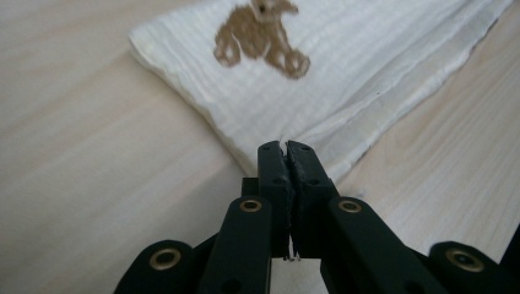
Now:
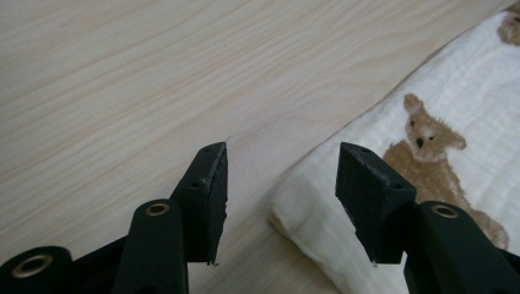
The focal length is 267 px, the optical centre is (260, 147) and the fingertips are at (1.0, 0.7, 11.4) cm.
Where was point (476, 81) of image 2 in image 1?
out of view
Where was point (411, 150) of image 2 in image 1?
[254, 13]
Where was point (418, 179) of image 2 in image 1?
[255, 31]
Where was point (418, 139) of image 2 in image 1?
[261, 6]
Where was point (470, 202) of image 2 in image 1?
[290, 45]
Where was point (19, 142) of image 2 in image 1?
out of view
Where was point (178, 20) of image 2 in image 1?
out of view
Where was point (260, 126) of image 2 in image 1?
out of view
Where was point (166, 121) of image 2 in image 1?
out of view
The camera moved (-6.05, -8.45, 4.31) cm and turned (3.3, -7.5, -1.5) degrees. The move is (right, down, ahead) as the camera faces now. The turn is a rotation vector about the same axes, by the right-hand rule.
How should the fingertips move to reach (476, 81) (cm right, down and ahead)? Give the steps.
Match in image 1: out of view, so can't triangulate
Depth by eye ≈ 16.9 cm
Right of the camera ≈ 13.9 cm
Down from the camera ≈ -4.2 cm
Offset = (right, down, depth) − fingertips = (13.9, -4.2, 16.9) − (1.0, 0.7, 11.4) = (12.9, -4.9, 5.5) cm
Would the fingertips close on that exact spot? no
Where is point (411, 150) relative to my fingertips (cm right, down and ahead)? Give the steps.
Match in image 1: (254, 13)
Lens distortion: small
Without the rotation = (254, 13) rotated by (-3.3, 7.5, 1.5) degrees = (292, 31)
Disparity in x = 292 − 411 = -119 px
Pixels from centre = 292 − 260 = 32 px
Depth = (focal length × move right − pixels from centre × move ahead) / disparity = (267 × (-6.05) − 32 × 4.31) / (-119) = (-1615.35 − 137.92) / (-119) = -1753.27 / (-119) = 14.7 cm
Right of the camera = (x − centre x) × depth / focal length = (411 − 260) × 14.7 / 267 = 8.3 cm
Down from the camera = (y − centre y) × depth / focal length = (150 − 147) × 14.7 / 267 = 0.2 cm
Offset = (right, down, depth) − fingertips = (8.3, 0.2, 14.7) − (1.0, 0.7, 11.4) = (7.3, -0.5, 3.3) cm
Would the fingertips close on that exact spot? no
